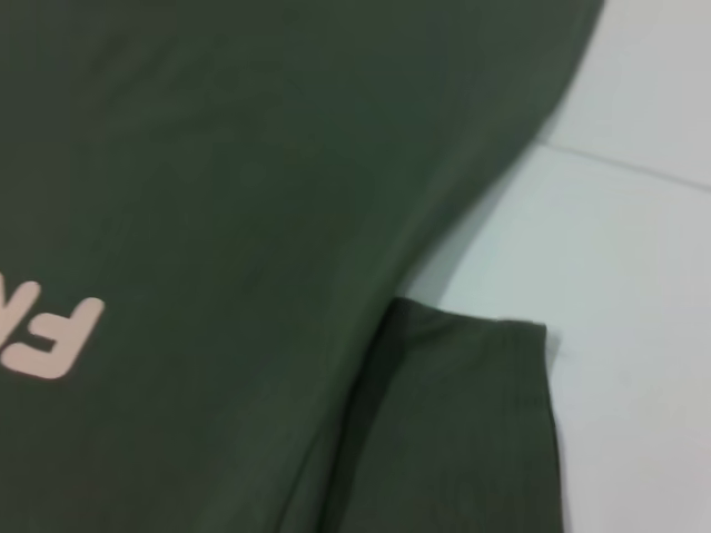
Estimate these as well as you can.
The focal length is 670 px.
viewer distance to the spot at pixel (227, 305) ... 35 centimeters.
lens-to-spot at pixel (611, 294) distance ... 35 centimeters.
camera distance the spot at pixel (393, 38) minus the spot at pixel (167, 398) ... 15 centimeters.
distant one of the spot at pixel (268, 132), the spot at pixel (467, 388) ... The spot at pixel (268, 132).
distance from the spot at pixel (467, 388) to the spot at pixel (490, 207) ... 11 centimeters.
